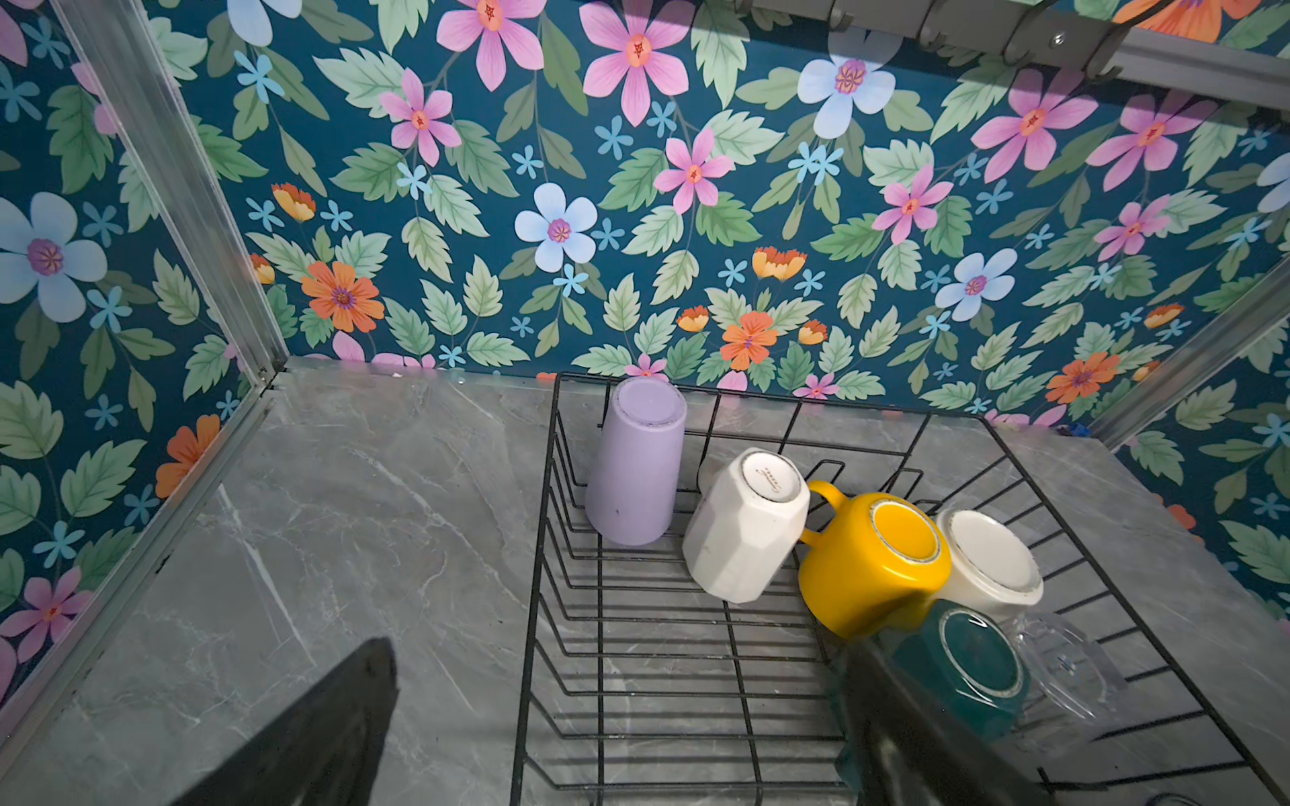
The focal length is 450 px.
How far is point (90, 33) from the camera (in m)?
0.345
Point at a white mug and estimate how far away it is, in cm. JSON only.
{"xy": [750, 516], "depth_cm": 32.8}
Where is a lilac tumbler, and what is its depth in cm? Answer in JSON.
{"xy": [638, 463], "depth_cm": 35.6}
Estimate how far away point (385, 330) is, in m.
0.559
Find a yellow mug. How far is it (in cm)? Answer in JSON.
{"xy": [880, 561], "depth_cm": 32.3}
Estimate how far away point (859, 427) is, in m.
0.611
